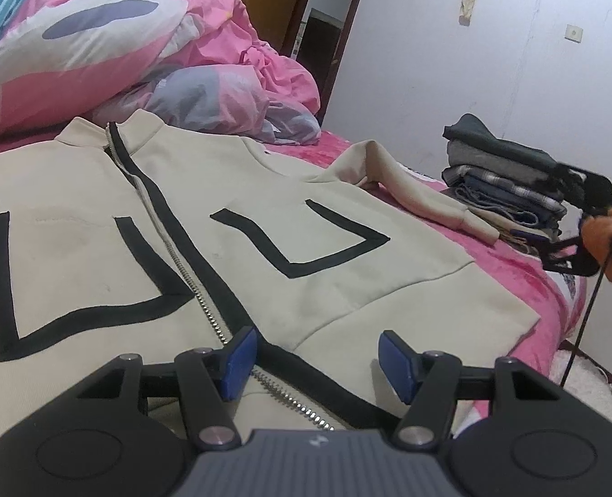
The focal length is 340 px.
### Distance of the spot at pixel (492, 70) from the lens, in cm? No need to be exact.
130 cm from the camera.

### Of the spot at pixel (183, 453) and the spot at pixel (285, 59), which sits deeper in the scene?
The spot at pixel (285, 59) is further.

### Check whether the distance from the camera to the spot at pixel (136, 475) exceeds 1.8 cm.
Yes.

